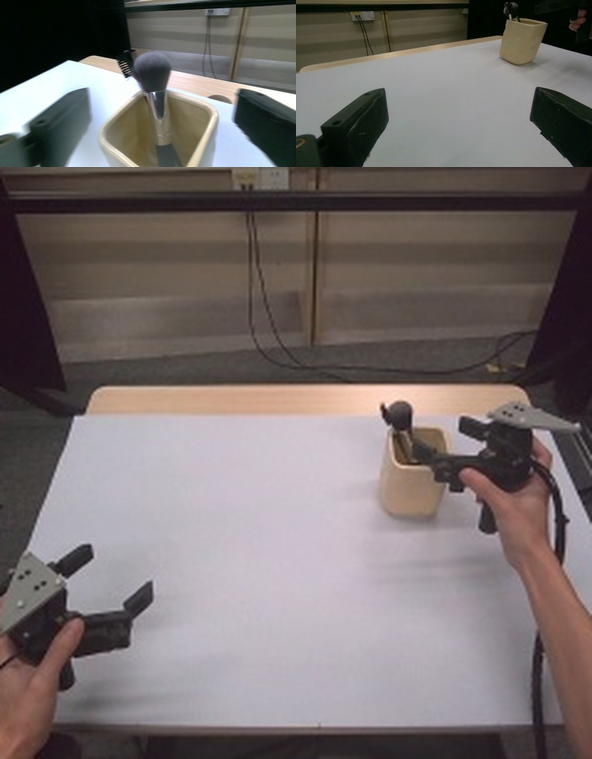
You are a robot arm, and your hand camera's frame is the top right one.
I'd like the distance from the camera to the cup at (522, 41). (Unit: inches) The cup at (522, 41) sits about 14.9 inches away.
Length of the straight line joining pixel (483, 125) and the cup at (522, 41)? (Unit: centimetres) It's about 26.5 centimetres.
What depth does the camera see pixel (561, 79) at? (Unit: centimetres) It's 35.9 centimetres away.
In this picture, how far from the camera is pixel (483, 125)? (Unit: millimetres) Roughly 229 millimetres from the viewpoint.
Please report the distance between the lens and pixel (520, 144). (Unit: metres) The depth is 0.203 metres.
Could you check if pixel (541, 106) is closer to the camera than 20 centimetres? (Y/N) Y
